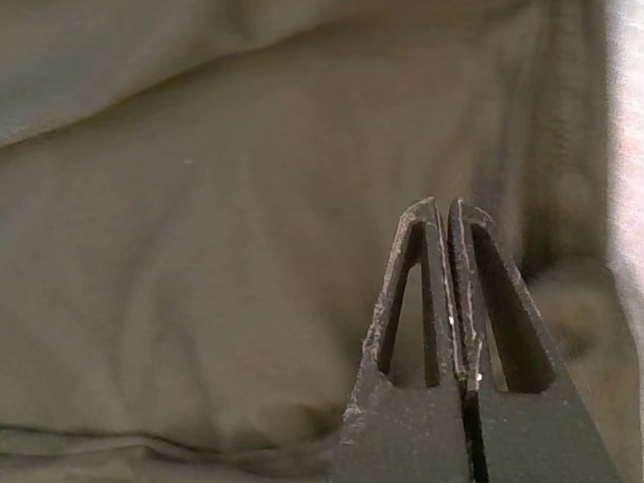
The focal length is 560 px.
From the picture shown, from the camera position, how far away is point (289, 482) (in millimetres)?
210

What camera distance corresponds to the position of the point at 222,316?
225mm

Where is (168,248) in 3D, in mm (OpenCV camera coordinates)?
(-60, 3, 230)

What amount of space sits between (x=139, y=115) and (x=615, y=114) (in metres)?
0.173

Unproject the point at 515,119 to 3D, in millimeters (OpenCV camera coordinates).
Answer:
(65, -41, 180)

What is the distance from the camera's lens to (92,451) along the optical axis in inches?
10.39

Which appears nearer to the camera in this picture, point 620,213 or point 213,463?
point 620,213

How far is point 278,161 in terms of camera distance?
0.210 metres

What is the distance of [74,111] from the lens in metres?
0.227

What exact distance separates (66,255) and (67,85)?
0.230ft

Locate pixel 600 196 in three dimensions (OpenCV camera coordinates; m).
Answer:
(0.093, -0.015, 0.176)

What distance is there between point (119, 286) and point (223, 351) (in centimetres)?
5.4

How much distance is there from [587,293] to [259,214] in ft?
0.392

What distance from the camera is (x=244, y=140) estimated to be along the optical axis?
212mm

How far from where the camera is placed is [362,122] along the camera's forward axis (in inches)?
7.81

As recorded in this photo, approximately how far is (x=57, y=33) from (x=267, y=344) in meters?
0.148

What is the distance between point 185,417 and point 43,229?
0.325 ft

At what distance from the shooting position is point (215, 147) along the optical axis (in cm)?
21.6

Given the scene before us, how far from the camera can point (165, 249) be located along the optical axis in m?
0.231

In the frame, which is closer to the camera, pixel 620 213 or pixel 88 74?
pixel 620 213

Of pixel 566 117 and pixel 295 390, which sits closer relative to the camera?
pixel 566 117
